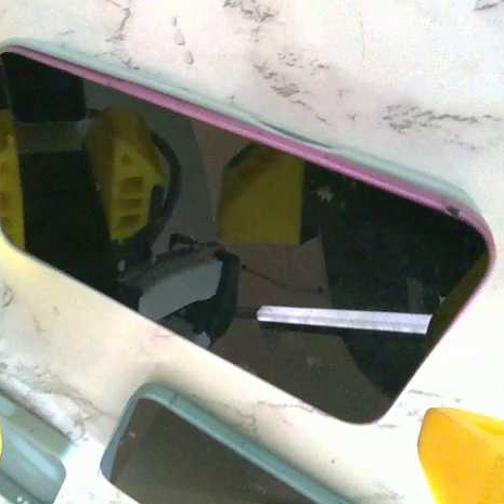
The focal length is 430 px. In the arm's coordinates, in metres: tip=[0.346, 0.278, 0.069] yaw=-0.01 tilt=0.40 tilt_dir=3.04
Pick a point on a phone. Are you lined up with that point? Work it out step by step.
Phone: pixel (294, 249)
Where the gripper would land: (263, 333)
Offset right in the picture: about 0.008 m
Offset up in the picture: about 0.029 m
Picture right, in the arm's axes = (cos(yaw), sin(yaw)) = (cos(-0.01), sin(-0.01)) = (1.000, -0.010)
Picture up, in the arm's axes = (-sin(yaw), cos(yaw)) = (0.010, 1.000)
Move = offset right * picture right + offset up * picture up = 0.008 * (1.000, -0.010) + 0.029 * (0.010, 1.000) = (0.008, 0.029) m
New position = tip + move = (0.346, 0.278) + (0.008, 0.029) = (0.354, 0.307) m
Distance to move = sqrt(0.008^2 + 0.029^2) = 0.030 m
Lined up (within 0.02 m)? 0.030 >= 0.02, so no
